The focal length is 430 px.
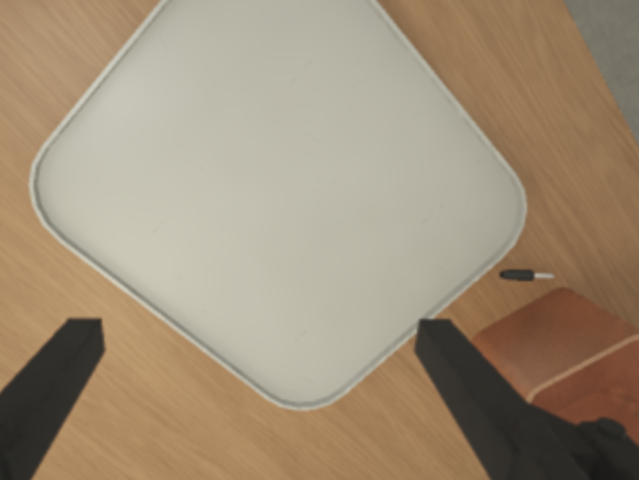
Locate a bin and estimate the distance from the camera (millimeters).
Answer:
(600, 388), 415 millimeters

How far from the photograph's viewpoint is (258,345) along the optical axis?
339 mm

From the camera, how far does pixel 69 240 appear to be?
28.4 centimetres

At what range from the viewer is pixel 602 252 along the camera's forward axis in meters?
0.372

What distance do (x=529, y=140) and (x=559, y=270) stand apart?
0.369 feet

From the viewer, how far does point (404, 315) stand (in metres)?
0.354

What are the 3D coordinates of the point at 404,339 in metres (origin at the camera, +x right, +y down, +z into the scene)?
(0.066, 0.080, 0.354)

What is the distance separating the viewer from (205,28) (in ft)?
0.856

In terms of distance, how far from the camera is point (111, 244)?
0.957 ft

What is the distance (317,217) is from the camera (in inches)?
12.37

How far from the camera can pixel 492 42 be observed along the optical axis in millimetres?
301

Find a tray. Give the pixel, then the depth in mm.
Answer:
(278, 170), 298 mm

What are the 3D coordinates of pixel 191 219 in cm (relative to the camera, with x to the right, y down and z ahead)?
(-9.2, -1.5, 29.7)

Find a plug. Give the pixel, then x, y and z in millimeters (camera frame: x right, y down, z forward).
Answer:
[523,276], at (157, 28, 355)
